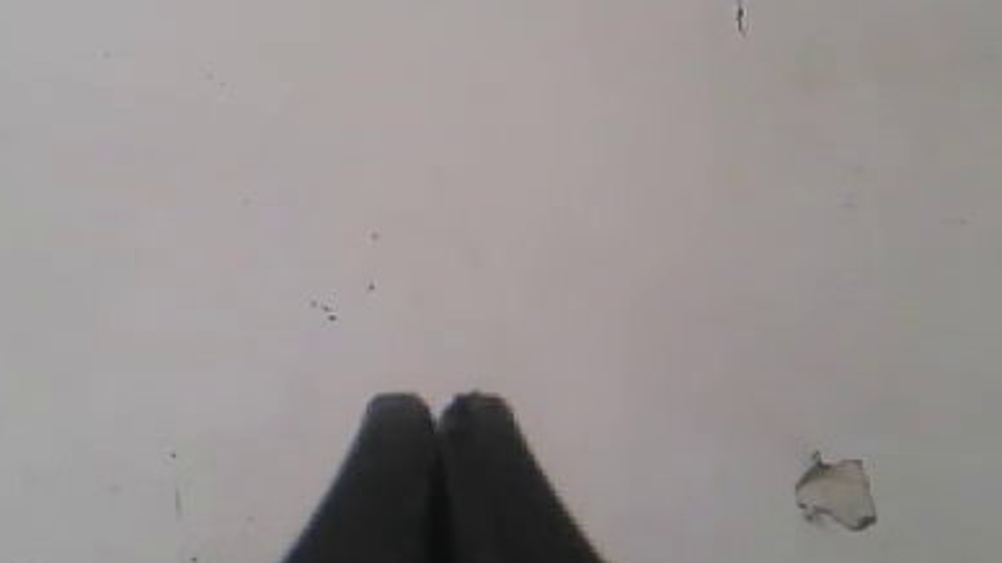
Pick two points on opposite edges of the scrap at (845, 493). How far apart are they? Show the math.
Real size ≈ 2.0 cm
Opposite edges: (797, 484), (873, 499)
Apparent size = √((873 - 797)² + (499 - 484)²) = 77 px
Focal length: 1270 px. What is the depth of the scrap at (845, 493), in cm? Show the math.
Distance = focal length × real size / apparent size = 1270 × 2.0 / 77 = 33.0 cm
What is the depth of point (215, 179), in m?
0.38
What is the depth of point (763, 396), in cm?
34.8
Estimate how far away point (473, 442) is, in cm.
10.4
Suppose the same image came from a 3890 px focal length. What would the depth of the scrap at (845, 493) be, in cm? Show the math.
Distance = focal length × real size / apparent size = 3890 × 2.0 / 77 = 101.0 cm
